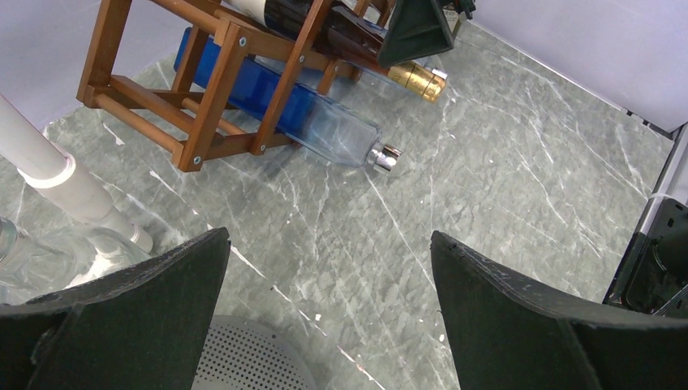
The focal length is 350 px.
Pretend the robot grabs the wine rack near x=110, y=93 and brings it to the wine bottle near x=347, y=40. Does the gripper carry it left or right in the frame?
right
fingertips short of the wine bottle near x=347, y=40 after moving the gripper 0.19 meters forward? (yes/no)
yes
